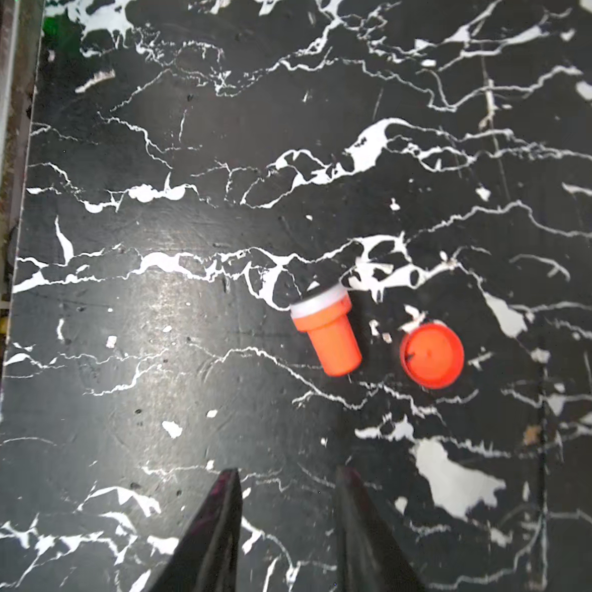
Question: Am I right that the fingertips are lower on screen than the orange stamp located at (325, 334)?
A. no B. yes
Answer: B

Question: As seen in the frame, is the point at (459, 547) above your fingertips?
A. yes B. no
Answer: B

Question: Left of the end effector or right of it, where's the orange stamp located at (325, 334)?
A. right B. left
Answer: A

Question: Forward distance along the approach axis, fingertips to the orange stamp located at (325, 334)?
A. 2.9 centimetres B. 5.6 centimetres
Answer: B

